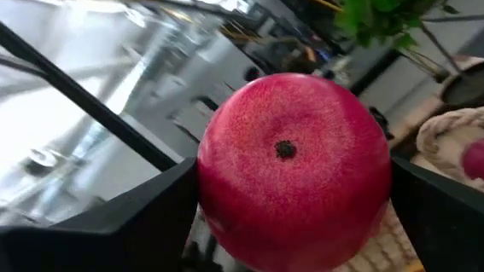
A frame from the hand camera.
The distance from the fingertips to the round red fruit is 0.9 inches.
